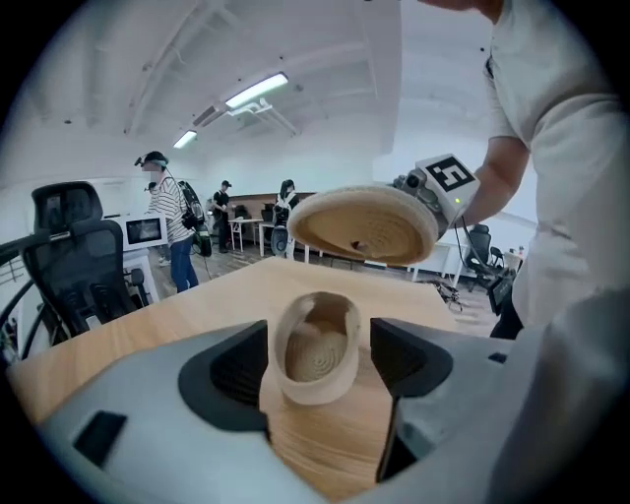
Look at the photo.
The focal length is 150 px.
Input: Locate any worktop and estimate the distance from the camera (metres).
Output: (196, 305), 0.34 m
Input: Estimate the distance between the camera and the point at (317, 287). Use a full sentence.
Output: Along the camera's viewing axis, the point at (317, 287) is 0.51 m out.
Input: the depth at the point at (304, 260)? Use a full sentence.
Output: Looking through the camera, the point at (304, 260) is about 2.99 m away.
